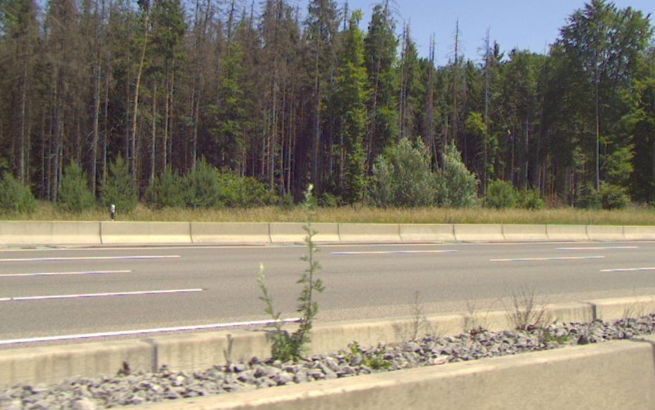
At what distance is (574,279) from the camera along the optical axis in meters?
15.3

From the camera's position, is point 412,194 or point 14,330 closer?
point 14,330

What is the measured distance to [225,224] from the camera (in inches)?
1056

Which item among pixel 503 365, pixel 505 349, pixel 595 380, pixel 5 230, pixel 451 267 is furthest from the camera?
pixel 5 230

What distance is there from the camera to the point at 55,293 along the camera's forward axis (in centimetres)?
1053

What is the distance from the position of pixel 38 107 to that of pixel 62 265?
61.2 meters

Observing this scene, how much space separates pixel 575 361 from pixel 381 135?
75.1 metres

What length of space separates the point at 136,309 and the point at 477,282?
7.35m

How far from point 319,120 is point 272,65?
342 inches

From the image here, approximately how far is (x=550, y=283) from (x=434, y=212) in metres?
24.6

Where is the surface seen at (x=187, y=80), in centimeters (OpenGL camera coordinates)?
(-1578, 1344, -7638)

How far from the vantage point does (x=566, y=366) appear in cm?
339

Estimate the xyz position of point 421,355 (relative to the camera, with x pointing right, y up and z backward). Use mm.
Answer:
(486, -760, -3709)

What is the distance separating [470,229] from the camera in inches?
1384

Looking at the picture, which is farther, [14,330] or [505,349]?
[14,330]

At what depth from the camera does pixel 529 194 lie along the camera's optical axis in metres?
69.2

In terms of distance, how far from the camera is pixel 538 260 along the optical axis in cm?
2043

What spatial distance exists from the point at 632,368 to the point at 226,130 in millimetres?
60167

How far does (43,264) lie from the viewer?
15.2m

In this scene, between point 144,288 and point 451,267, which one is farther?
point 451,267

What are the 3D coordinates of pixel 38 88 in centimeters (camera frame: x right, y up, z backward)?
(-3053, 1178, -7007)

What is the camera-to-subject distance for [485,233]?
35603 millimetres

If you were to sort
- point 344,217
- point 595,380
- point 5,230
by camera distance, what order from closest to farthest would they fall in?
point 595,380 → point 5,230 → point 344,217
